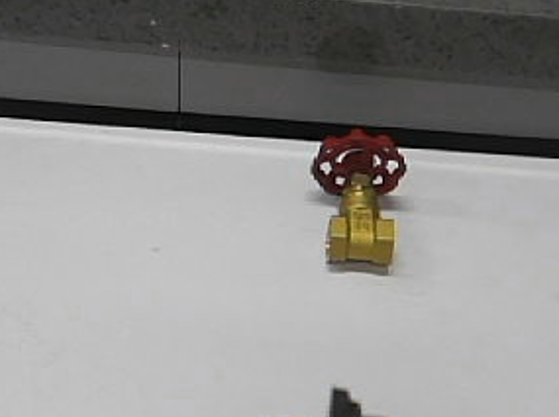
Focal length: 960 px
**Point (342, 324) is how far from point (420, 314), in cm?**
Just about 4.1 cm.

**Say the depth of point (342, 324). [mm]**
Its depth is about 467 mm.

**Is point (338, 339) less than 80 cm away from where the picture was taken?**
yes

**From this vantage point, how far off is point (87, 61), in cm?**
The depth is 57.1 cm.

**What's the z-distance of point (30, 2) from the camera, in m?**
It's about 0.545 m away.

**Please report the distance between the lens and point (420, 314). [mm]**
About 475 mm from the camera.

